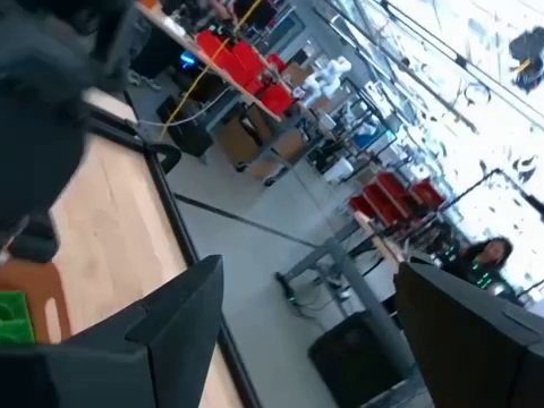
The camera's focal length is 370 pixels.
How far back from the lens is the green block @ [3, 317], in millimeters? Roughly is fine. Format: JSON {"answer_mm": 322}
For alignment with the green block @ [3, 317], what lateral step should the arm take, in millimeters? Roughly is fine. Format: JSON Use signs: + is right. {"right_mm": -247}
